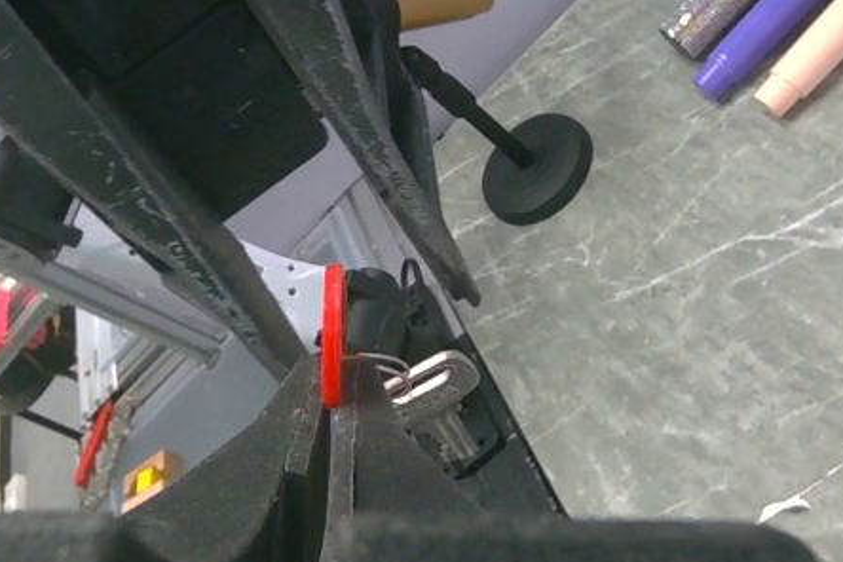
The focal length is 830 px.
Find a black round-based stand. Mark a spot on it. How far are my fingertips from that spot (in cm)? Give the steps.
Where the fingertips would meet: pixel (337, 371), depth ≈ 14.9 cm
Black round-based stand: pixel (530, 187), depth ≈ 73.0 cm
Ahead = object depth − fingertip depth = 73.0 − 14.9 = 58.1 cm
Right of the fingertips ≈ 14.8 cm
Down from the fingertips ≈ -9.0 cm
Straight-line distance = √(ahead² + right² + down²) = √(58.1² + 14.8² + (-9.0)²) = 60.6 cm
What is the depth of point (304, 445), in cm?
9.8
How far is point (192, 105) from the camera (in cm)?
20.4
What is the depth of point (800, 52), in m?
0.581
